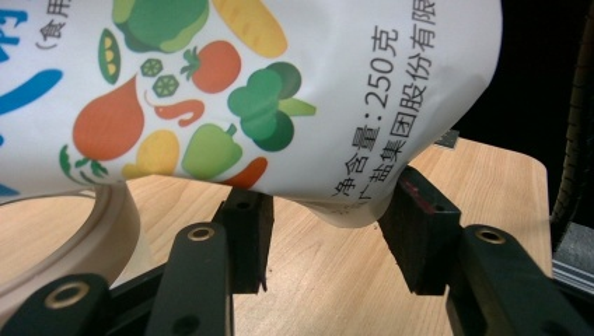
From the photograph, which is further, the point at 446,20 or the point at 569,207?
the point at 569,207

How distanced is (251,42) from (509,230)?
9.38 inches

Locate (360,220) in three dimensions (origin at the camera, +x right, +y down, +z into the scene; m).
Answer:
(0.017, 0.014, 0.082)

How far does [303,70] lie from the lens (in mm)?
61

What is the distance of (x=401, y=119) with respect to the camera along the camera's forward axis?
0.067 meters

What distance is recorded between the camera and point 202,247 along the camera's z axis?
66mm

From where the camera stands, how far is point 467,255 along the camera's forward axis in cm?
6.7

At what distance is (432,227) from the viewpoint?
71 millimetres

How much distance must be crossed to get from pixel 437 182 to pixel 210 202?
0.194m

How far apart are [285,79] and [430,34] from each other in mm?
32

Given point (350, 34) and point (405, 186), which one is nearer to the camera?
point (350, 34)

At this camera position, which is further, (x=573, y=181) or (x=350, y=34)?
(x=573, y=181)

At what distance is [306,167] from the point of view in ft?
0.217

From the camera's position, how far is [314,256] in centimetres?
19.5

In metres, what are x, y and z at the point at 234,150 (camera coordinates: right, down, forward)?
(-0.012, -0.004, 0.060)

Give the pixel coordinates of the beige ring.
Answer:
(105, 224)

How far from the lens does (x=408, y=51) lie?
0.205 ft

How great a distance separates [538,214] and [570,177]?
0.161ft
